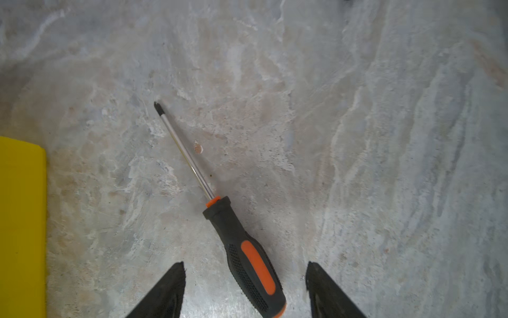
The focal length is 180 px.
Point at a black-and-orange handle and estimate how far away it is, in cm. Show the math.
Location: (251, 267)
Edge pixels: (229, 267), (263, 249)
Size in pixels = sqrt((263 - 229)**2 + (267 - 249)**2) = 38 px
Real size ~ 2.9 cm
Distance = focal length * real size / size in pixels = 180 * 2.9 / 38 = 13.7 cm
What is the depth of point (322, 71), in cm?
17.9
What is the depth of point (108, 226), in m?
0.16
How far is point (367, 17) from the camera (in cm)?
18.6
